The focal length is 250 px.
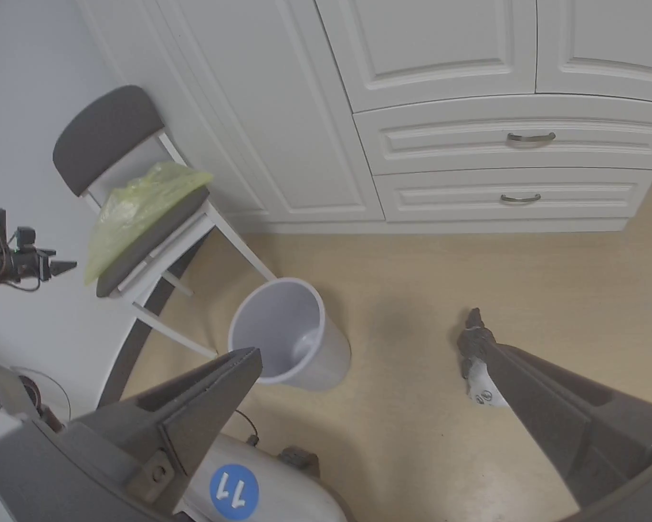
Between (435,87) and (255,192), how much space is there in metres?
0.68

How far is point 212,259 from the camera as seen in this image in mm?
1168

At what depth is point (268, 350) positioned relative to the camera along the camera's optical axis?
630 millimetres

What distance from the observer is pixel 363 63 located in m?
0.39

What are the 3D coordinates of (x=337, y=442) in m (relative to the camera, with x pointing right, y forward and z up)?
(0.013, 0.532, -0.433)

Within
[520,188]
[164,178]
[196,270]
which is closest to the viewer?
[520,188]

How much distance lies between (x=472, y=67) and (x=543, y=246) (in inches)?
22.01

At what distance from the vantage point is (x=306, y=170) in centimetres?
70.1

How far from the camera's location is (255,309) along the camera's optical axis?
59.3cm

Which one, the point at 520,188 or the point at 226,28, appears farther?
the point at 520,188

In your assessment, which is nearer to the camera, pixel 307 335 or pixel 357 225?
pixel 307 335

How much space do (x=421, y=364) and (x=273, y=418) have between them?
417mm

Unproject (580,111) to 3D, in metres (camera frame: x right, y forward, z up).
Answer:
(0.504, 0.274, 0.289)

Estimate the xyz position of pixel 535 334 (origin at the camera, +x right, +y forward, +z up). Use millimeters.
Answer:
(496, 465, -197)

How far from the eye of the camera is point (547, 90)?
0.927 feet

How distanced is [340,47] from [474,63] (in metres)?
0.27

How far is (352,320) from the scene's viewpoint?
708 millimetres

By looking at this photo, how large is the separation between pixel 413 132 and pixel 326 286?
1.755ft

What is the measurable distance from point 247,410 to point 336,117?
2.693 feet

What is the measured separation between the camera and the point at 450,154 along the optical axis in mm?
489

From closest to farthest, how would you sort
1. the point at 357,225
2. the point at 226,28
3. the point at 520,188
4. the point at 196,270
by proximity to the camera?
the point at 226,28 → the point at 520,188 → the point at 357,225 → the point at 196,270

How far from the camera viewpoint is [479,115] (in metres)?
0.39

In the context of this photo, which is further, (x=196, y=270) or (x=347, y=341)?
(x=196, y=270)
